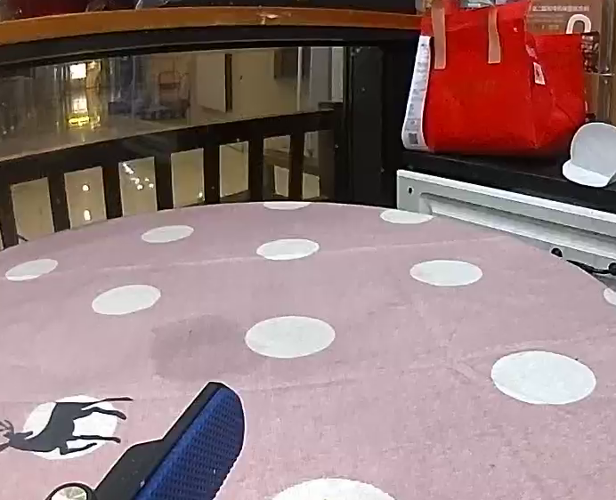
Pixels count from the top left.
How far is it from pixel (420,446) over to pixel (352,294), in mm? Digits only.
221
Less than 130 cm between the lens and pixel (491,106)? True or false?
true
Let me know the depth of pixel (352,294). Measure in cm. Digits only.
50.3
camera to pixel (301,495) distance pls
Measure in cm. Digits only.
26.6
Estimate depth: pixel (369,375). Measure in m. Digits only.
0.371
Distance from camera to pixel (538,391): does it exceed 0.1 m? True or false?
true
